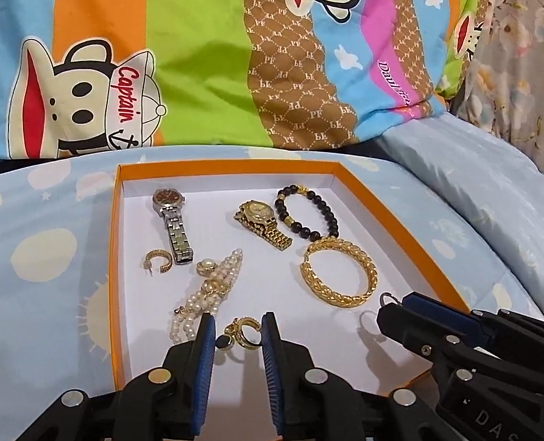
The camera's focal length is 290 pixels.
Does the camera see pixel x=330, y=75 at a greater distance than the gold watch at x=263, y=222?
yes
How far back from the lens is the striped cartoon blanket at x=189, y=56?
I'd estimate 33.7 cm.
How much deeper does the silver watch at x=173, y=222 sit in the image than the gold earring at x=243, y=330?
4.4 cm more distance.
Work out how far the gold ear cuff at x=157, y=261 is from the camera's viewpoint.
About 17.3 cm.
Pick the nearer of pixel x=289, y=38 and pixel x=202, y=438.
Pixel x=202, y=438 is nearer the lens.
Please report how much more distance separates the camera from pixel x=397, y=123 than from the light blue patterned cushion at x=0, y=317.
35.4 cm, approximately.
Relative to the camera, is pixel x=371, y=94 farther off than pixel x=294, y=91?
yes
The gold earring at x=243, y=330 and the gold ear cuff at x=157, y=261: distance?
Roughly 7.1 cm.
